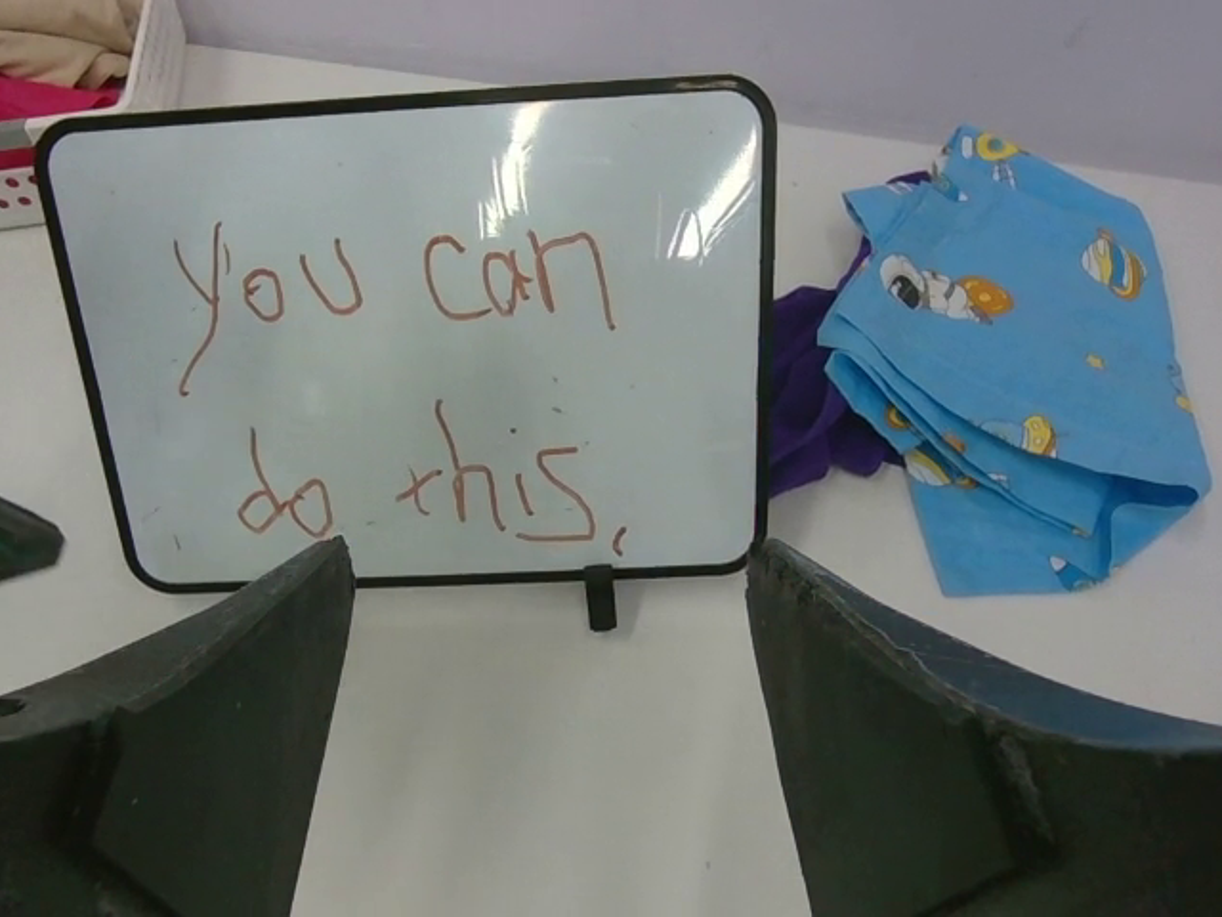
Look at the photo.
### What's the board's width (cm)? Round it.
21 cm

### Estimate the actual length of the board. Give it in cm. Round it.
29 cm

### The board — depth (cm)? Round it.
34 cm

